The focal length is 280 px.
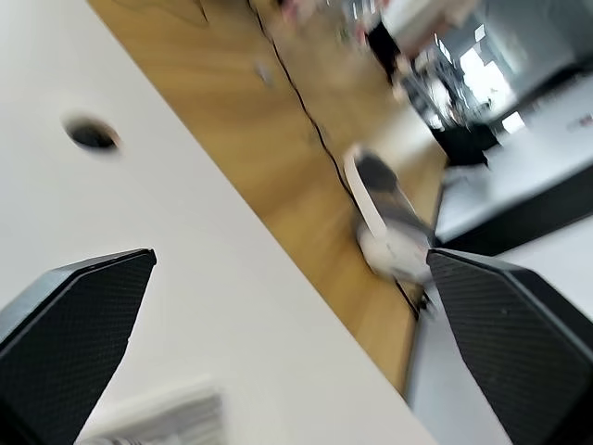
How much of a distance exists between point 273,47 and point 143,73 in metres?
0.45

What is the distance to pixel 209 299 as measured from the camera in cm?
29.1

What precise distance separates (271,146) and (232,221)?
0.21m

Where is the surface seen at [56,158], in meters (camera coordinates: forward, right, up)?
(0.260, -0.221, 0.075)

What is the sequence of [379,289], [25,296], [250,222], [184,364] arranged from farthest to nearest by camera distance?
[379,289] > [250,222] > [184,364] > [25,296]

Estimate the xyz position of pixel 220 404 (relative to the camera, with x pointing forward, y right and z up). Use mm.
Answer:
(250, -66, -147)

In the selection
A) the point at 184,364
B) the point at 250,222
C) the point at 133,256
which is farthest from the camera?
the point at 250,222

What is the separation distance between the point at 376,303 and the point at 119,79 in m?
0.50

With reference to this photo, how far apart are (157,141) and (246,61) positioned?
0.36 m

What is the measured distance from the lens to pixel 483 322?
71 mm

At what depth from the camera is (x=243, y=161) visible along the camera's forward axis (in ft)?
1.42

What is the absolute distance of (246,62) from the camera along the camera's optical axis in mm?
587

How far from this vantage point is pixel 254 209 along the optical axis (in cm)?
39.9

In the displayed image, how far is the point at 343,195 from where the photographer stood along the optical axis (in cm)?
59.8

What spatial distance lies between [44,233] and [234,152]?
265 millimetres

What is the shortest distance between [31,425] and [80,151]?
0.31 metres

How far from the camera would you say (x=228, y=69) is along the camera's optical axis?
53.1 cm

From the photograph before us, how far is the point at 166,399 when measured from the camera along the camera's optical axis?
226mm

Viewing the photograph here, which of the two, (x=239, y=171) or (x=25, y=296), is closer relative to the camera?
(x=25, y=296)

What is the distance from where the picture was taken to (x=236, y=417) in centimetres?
25.4

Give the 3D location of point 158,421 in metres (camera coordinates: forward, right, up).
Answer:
(0.216, -0.105, -0.140)

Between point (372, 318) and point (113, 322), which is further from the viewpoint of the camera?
point (372, 318)

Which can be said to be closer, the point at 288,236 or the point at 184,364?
the point at 184,364
